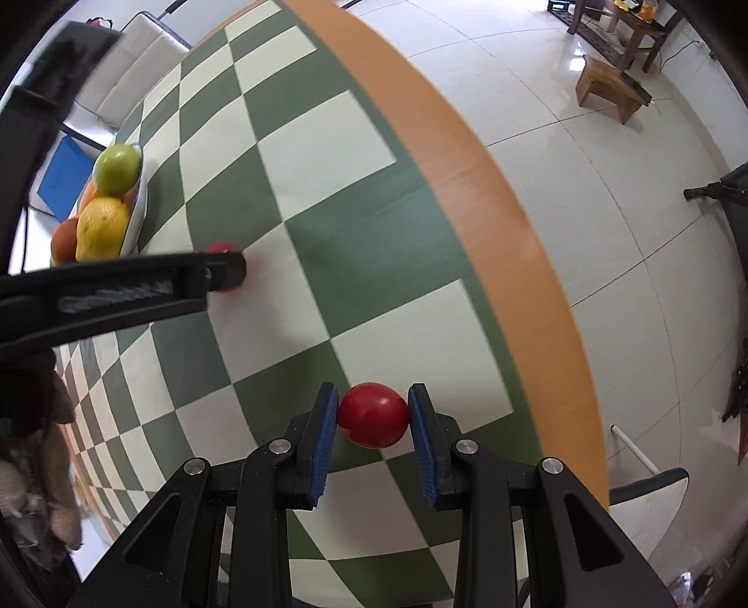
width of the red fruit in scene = 1.2 in
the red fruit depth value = 4.4 in
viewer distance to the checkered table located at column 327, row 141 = 6.1 in
